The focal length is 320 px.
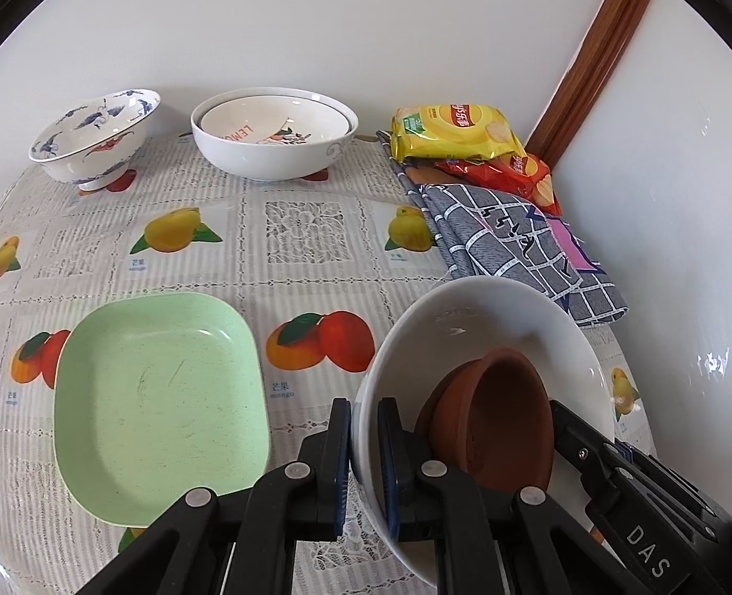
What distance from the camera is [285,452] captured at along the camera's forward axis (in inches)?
7.37

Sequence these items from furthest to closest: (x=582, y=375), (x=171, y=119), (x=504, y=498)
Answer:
(x=171, y=119) > (x=582, y=375) > (x=504, y=498)

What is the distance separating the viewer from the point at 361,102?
1.471 ft

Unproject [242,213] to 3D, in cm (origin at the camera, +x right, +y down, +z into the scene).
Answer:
(-12.0, -8.4, 29.2)

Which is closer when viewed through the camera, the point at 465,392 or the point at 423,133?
the point at 465,392

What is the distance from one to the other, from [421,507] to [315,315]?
0.20 meters

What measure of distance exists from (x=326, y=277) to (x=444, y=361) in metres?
0.17

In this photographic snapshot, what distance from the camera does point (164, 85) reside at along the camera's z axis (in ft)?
1.04

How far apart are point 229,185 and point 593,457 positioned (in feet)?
1.27

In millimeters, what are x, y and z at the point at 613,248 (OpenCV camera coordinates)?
(458, -103, 465)

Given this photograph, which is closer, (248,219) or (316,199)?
(248,219)

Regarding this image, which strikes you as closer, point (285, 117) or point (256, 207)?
point (256, 207)

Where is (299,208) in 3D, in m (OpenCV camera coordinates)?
(-0.066, -0.090, 0.312)

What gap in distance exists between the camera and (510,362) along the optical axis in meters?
0.12

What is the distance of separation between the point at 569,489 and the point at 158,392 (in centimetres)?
24.2

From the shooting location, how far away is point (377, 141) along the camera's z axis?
1.556 feet

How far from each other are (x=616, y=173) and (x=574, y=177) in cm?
10.4

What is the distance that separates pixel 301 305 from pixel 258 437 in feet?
0.39

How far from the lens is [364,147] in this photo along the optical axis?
1.473 feet

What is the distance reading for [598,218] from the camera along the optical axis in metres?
0.49

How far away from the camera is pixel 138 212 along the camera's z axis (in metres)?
0.27

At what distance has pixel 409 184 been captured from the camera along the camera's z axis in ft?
1.31

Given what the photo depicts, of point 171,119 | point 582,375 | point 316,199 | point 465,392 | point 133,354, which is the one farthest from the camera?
point 171,119
